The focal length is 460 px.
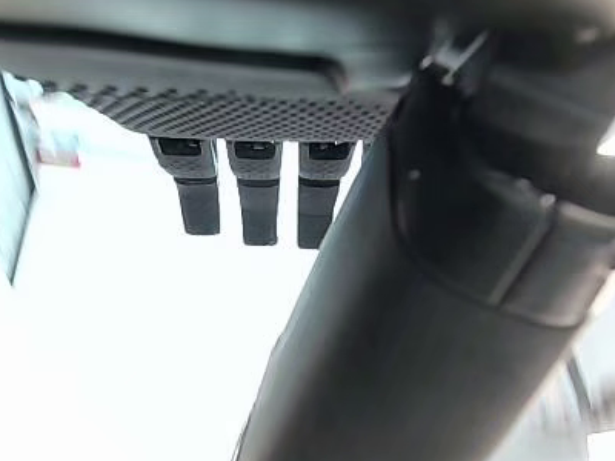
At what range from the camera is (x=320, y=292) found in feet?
0.196

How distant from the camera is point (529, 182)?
4.9 cm

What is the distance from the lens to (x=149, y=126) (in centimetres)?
8.0

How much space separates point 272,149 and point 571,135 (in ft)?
0.305

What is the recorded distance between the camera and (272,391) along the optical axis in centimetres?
6.7

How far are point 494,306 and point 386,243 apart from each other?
0.043 ft

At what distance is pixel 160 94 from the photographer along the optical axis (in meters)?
0.067

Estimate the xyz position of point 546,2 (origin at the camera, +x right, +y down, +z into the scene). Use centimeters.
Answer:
(2.2, -2.1, 4.5)

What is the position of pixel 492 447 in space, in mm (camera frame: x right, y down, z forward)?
(24, 29, 59)

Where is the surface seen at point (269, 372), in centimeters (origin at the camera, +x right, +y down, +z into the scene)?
(-0.6, 2.2, 7.1)

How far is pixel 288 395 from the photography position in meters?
0.062

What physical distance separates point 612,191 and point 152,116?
0.064 metres

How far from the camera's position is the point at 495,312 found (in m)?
0.050

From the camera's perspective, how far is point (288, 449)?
0.203ft

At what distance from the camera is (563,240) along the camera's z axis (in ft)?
0.156

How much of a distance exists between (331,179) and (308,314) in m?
0.090
